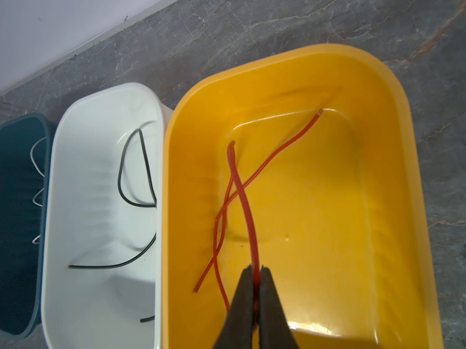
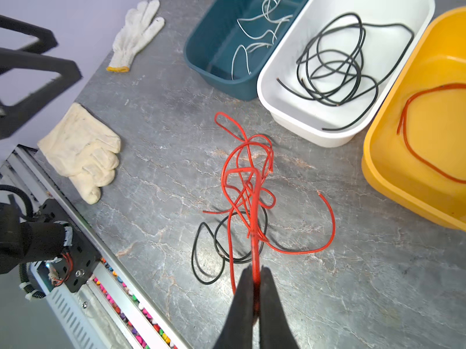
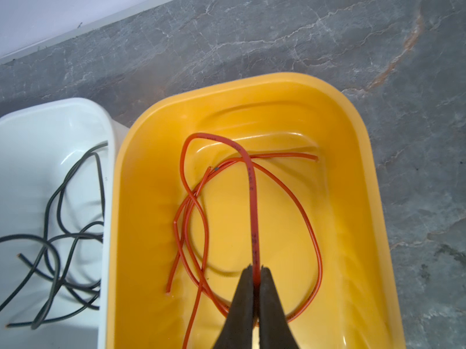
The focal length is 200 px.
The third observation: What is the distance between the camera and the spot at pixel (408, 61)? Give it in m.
0.146 m.
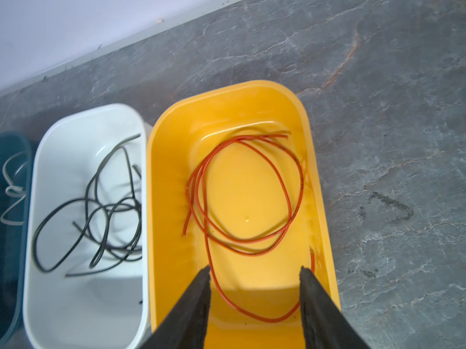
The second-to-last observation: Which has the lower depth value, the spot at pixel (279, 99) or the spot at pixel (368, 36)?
The spot at pixel (279, 99).
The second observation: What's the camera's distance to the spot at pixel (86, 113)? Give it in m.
0.501 m.
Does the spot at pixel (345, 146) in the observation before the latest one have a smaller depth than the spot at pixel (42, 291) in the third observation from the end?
Yes.
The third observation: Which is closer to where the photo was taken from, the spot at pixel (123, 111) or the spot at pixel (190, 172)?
The spot at pixel (190, 172).
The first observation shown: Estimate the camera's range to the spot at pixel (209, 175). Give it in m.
0.198 m.
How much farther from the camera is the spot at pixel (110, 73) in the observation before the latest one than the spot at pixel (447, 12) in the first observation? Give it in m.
0.128 m.
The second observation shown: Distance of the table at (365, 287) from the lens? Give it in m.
0.232 m.
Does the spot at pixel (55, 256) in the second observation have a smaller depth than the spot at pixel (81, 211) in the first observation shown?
No.
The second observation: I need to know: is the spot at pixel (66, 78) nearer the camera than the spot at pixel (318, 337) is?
Yes.
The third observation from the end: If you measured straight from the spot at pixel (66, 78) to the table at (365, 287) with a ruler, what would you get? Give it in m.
0.384 m.
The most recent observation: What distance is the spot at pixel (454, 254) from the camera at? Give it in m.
0.164 m.
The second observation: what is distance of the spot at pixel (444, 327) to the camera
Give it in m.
0.197 m.
